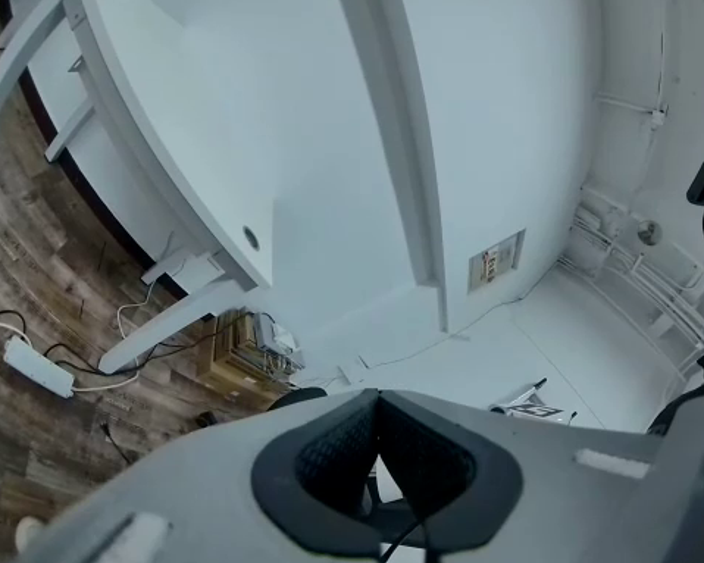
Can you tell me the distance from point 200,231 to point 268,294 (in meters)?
0.847

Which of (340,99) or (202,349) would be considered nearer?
(340,99)

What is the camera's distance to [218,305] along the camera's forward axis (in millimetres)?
500

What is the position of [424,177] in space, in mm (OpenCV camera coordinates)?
(336, -501, 969)

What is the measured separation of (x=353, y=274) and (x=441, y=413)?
1209 millimetres

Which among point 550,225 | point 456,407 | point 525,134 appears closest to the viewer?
point 456,407

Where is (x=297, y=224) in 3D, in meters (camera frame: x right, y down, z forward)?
(-0.251, -0.262, 0.999)

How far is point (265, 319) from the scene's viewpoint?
1.190m

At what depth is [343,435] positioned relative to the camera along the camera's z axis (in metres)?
0.076

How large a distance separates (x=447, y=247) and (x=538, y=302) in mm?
1525

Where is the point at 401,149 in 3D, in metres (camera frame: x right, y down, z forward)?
(0.216, -0.601, 0.903)

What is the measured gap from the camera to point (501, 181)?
3.283 feet

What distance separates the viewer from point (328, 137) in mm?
803

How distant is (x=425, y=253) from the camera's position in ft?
4.408

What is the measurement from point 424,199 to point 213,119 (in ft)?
3.171

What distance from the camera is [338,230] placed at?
1.078 m

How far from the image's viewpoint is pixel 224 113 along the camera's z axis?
0.635 m

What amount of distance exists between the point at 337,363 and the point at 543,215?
198.2 cm

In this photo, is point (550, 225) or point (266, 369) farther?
point (550, 225)

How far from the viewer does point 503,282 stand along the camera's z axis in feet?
5.417

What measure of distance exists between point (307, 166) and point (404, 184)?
0.468 m

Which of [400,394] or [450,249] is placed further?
[450,249]

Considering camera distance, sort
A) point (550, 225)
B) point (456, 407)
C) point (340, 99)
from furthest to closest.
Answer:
point (550, 225)
point (340, 99)
point (456, 407)
